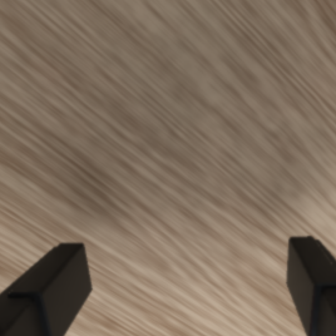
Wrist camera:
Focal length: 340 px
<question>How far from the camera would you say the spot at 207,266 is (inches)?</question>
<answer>6.3 inches</answer>
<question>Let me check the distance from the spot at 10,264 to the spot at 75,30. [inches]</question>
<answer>4.2 inches</answer>
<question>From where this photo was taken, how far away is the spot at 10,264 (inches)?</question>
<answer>6.6 inches</answer>
